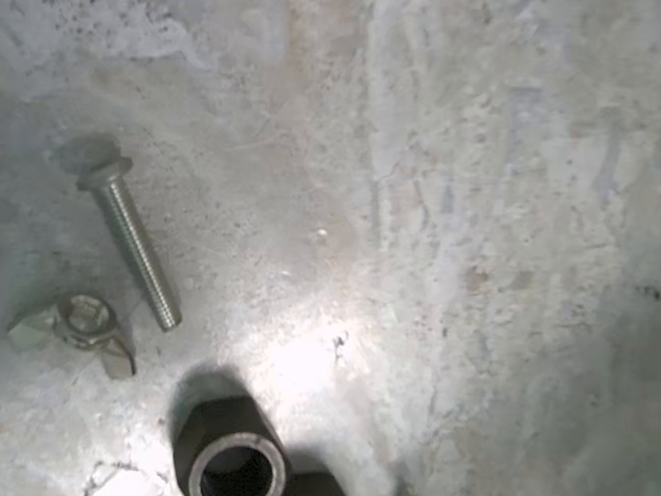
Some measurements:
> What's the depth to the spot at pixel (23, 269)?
102 mm
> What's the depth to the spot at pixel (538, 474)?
166 mm
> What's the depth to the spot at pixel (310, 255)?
125 mm
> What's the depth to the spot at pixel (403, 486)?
152 mm
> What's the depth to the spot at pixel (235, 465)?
129 mm
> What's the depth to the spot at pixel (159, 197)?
109 mm
